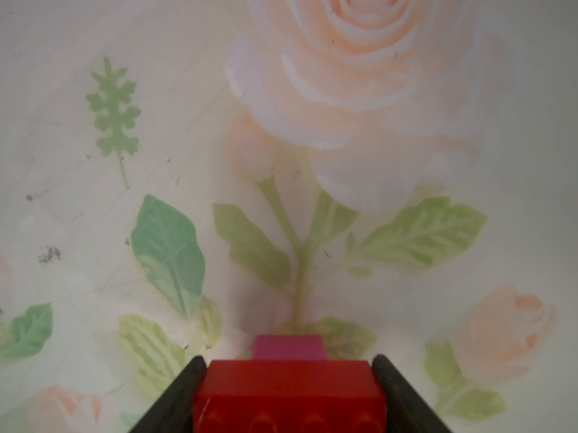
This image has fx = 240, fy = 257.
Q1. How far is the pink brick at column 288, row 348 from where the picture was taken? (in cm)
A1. I'd say 10.5 cm.

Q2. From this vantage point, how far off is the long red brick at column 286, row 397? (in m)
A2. Maybe 0.069 m.

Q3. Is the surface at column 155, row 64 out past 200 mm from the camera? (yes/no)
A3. no

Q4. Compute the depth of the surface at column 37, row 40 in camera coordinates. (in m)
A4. Depth: 0.101 m.

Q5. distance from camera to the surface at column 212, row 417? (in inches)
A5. Somewhere near 2.6 in.

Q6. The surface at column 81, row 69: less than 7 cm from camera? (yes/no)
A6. no

